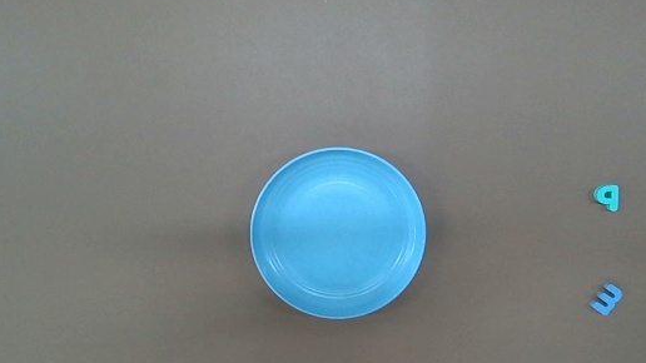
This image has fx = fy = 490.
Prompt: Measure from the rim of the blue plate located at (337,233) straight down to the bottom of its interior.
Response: 17mm

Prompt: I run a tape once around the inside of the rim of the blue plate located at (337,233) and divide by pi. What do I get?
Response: 185mm

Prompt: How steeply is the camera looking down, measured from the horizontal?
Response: 84 degrees

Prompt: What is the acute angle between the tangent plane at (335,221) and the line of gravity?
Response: 88 degrees

